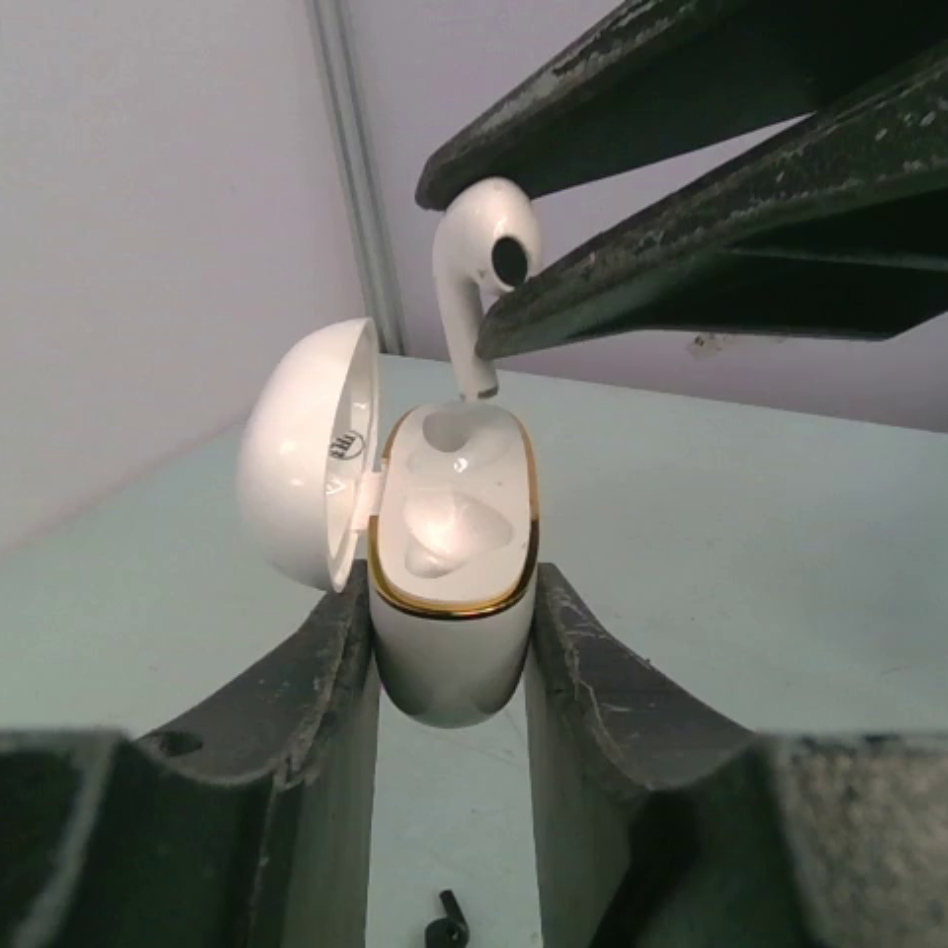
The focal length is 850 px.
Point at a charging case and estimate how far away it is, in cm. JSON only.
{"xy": [437, 498], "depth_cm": 11.9}
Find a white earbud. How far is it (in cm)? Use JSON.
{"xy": [490, 226], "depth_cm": 11.3}
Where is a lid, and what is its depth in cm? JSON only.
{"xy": [311, 484], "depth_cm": 10.3}
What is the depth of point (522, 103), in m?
0.112
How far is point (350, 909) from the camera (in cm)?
9.1
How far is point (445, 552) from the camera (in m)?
0.111
